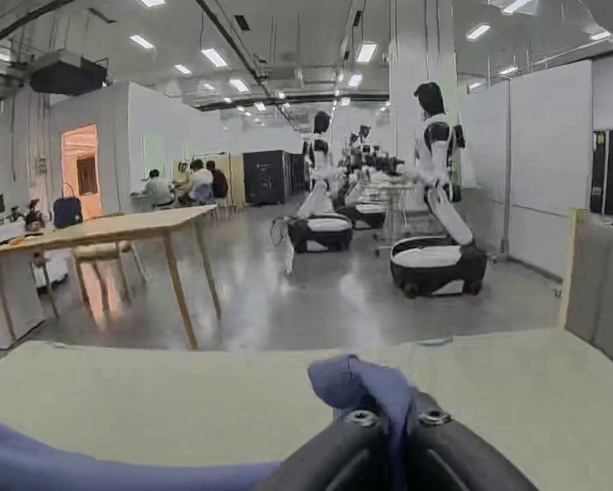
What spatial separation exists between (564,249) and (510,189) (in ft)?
2.820

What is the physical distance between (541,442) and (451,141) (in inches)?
78.16

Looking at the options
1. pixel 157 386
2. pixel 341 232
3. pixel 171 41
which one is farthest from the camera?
pixel 171 41

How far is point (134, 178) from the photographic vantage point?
6.452m

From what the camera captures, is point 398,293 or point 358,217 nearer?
point 398,293

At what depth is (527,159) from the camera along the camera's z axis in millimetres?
2394

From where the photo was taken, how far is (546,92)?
80.20 inches

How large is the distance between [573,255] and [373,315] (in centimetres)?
147.0

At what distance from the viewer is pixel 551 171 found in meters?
2.118

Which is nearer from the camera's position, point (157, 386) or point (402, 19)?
point (157, 386)

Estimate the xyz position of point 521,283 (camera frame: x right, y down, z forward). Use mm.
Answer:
(1692, 307, 2271)

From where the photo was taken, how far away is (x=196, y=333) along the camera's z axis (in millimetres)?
2130

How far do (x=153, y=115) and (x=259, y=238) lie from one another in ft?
14.484

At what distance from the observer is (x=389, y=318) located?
2034mm

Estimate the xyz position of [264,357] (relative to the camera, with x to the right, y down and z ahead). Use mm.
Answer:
(-130, 312, 925)

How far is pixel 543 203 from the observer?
88.66 inches

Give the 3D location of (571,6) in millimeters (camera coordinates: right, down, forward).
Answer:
(5322, -5520, 4516)

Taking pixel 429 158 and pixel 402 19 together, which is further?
pixel 402 19

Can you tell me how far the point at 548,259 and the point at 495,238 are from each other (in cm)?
78.9

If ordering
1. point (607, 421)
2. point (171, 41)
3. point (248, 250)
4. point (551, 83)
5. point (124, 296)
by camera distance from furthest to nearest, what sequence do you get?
point (171, 41) > point (248, 250) > point (124, 296) > point (551, 83) > point (607, 421)

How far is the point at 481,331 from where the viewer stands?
66.76 inches

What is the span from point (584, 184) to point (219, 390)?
2.501 meters

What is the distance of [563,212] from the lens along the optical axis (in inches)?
79.65
